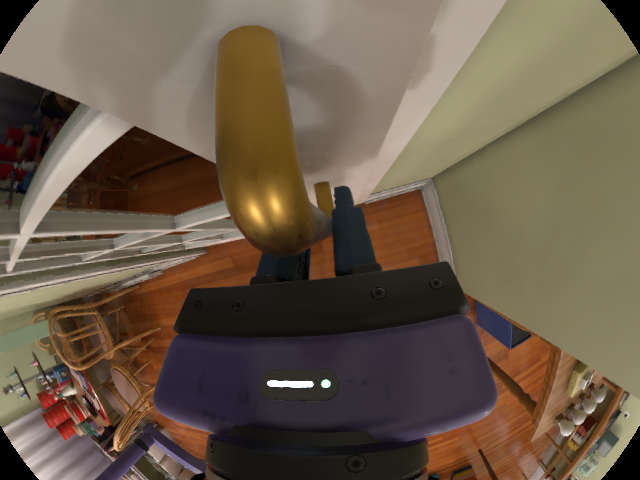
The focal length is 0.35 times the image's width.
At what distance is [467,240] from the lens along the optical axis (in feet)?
2.52

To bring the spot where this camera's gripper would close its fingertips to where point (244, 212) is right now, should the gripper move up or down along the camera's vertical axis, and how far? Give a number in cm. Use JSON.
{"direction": "down", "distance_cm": 1.8}

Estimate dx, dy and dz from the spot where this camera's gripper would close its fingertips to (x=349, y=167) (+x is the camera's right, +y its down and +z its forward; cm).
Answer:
(2.3, -3.7, 2.2)

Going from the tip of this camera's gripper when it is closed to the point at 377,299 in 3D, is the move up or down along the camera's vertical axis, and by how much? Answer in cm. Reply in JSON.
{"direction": "down", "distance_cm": 3.9}

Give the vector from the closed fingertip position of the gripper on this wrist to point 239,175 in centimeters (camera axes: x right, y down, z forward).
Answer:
(-1.3, 1.2, -11.9)

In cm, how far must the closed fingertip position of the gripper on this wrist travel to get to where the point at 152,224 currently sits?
29.8

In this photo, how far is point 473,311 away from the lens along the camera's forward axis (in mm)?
1068

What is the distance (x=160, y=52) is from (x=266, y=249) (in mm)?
55

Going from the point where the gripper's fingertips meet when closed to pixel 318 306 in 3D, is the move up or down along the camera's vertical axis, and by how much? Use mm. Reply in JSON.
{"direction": "down", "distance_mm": 41}

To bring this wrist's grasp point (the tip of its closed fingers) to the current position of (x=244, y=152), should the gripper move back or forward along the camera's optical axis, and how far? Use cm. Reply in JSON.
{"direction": "back", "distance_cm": 12.0}

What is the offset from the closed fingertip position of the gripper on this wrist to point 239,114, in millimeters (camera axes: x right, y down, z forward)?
(-14, 1, -120)

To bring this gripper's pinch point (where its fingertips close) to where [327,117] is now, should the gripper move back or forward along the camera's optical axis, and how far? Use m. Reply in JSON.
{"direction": "back", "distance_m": 0.066}

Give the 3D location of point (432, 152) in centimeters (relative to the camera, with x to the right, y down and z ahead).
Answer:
(27.2, -21.2, 46.4)

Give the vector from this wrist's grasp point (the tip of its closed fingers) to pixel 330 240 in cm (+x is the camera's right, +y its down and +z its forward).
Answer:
(5.3, 2.5, 98.9)

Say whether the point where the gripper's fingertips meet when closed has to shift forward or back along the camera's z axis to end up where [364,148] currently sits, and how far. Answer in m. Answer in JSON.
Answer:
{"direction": "back", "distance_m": 0.019}

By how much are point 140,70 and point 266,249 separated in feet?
0.19

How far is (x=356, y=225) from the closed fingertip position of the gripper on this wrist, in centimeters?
5.3

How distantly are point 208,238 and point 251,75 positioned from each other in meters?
0.89

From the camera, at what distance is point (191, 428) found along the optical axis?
137.4 centimetres

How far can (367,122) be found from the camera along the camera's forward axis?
0.10m
